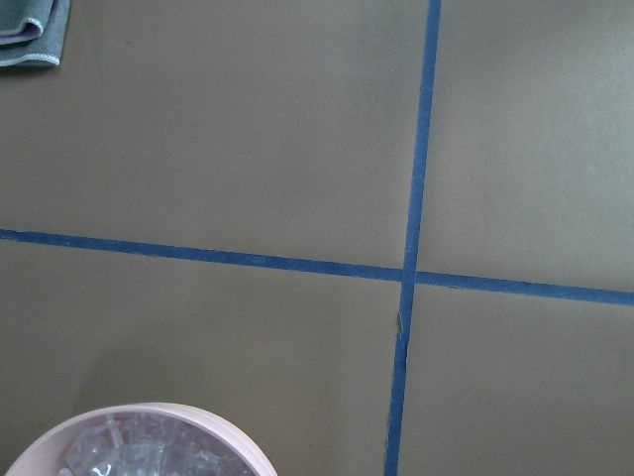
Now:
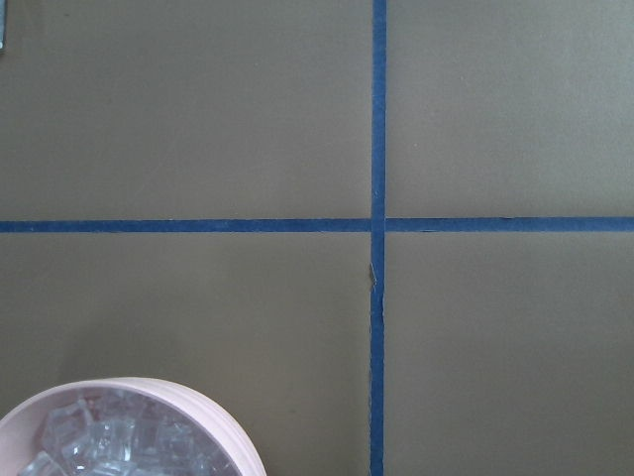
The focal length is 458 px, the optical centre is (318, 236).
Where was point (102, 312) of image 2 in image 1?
[130, 332]
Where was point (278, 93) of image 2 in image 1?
[326, 143]
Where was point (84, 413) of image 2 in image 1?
[112, 432]
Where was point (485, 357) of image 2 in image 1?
[498, 410]
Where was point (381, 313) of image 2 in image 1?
[405, 360]
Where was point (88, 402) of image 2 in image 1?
[117, 422]
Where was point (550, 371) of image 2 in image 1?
[556, 428]
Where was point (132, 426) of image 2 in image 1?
[161, 451]
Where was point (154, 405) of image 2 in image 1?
[186, 431]
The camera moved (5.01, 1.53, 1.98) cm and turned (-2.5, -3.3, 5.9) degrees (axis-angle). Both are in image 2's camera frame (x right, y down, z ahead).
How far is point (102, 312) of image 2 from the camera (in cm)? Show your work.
Same point in image 1: (130, 332)
Lens distortion: small
Corrected for the turn = (130, 332) rotated by (2.5, 3.3, -5.9) degrees = (171, 326)
Disparity in x = 171 - 102 = 69 px
Pixels from centre = 171 - 318 = -147 px
Depth = (focal length * move right - pixels from centre * move ahead) / disparity = (458 * 5.01 - (-147) * 1.98) / 69 = (2294.58 - (-291.06)) / 69 = 2585.64 / 69 = 37.5 cm
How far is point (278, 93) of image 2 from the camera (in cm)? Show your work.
Same point in image 1: (326, 143)
Lens distortion: small
Corrected for the turn = (326, 143) rotated by (2.5, 3.3, -5.9) degrees = (342, 120)
Disparity in x = 342 - 278 = 64 px
Pixels from centre = 342 - 318 = 24 px
Depth = (focal length * move right - pixels from centre * move ahead) / disparity = (458 * 5.01 - 24 * 1.98) / 64 = (2294.58 - 47.52) / 64 = 2247.06 / 64 = 35.1 cm
